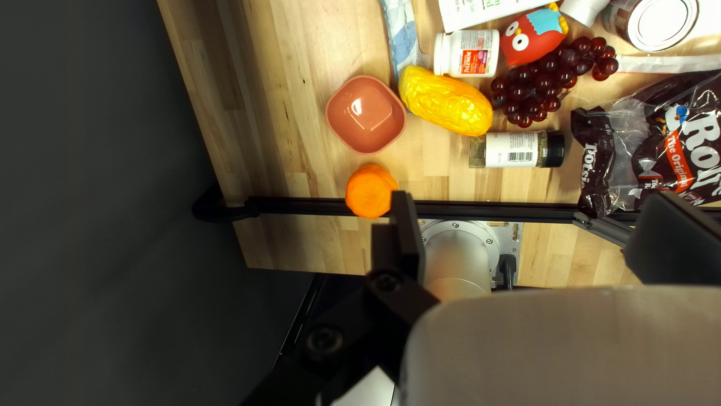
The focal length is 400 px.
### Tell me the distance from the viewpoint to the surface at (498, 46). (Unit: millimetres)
approximately 451 mm

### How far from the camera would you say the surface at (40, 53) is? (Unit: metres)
approximately 0.411 m

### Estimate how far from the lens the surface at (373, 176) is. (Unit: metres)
approximately 0.526 m

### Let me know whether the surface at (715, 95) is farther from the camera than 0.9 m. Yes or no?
no

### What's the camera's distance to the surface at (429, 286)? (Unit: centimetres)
approximately 48.8 cm

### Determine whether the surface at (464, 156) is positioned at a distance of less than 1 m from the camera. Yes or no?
yes

